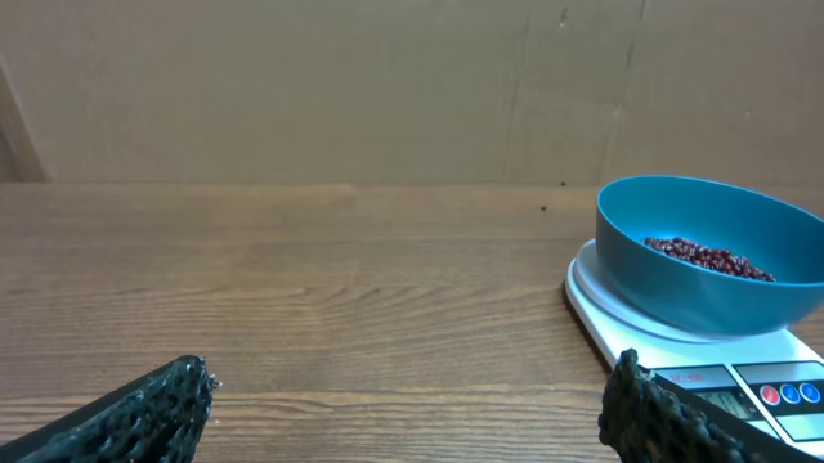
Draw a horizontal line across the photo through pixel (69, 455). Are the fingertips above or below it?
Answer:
Above.
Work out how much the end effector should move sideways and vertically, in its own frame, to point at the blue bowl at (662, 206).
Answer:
Right by 23.8 cm, down by 8.0 cm.
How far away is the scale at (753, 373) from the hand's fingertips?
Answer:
31.8 cm.
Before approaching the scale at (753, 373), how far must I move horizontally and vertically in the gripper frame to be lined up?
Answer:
Right by 24.0 cm, down by 14.6 cm.
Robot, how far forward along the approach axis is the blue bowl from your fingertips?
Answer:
29.8 cm.
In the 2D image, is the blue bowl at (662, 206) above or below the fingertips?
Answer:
Above.
